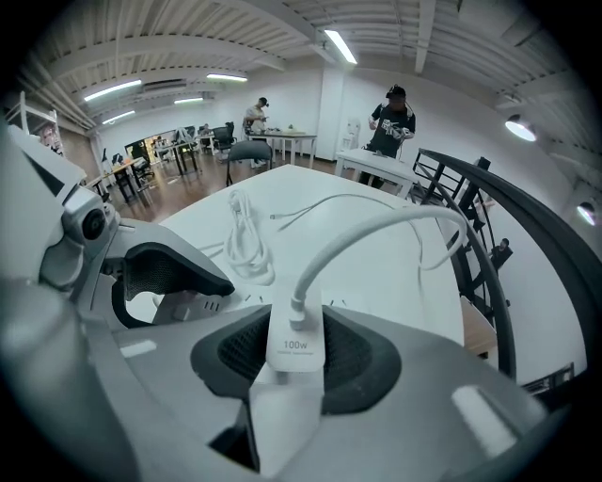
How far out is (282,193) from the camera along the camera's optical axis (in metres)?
0.364

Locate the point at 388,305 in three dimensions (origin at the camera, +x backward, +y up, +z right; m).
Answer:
(-0.158, -0.091, 0.117)

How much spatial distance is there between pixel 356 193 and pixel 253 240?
338 millimetres

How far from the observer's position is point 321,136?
10.602ft

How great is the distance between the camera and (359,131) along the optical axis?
2763 mm

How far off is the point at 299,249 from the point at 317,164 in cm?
364.8

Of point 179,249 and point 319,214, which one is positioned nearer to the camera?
point 179,249

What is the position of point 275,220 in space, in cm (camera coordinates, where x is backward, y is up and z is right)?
(-27.3, 3.1, -4.8)

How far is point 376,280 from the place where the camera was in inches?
7.39

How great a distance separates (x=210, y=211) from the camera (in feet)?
0.931

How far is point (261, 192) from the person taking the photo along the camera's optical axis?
0.362m

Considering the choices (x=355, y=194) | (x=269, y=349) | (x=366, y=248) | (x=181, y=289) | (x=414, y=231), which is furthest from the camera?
(x=355, y=194)

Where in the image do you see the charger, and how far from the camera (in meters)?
(294,341), 0.087 meters

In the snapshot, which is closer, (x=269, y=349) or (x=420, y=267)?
(x=269, y=349)

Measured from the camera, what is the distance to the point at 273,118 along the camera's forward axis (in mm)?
3400

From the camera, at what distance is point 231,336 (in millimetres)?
61

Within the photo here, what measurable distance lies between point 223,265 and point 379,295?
22.1 cm

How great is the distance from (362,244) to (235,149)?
1463mm
